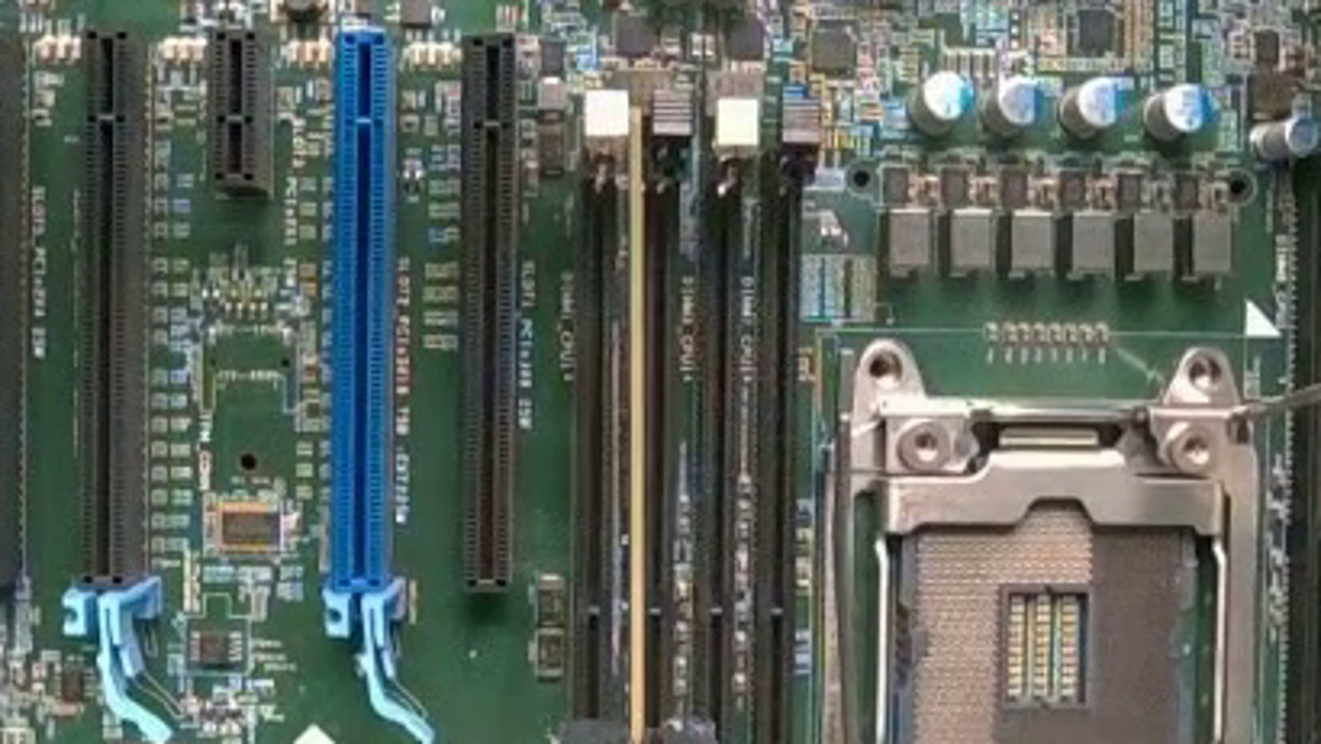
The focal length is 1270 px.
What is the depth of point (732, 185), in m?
0.212
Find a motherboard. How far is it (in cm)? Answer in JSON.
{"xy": [523, 275], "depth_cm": 21.7}
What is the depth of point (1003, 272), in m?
0.219
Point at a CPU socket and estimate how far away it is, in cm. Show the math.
Location: (1068, 545)
Edge pixels: (877, 636), (1254, 636)
Span in the image = 1254 − 877 = 377 px
Real span ≈ 6.7 cm
Distance from the camera = focal length × real span ÷ span in the image = 1270 × 6.7 ÷ 377 = 22.6 cm
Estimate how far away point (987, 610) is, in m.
0.218
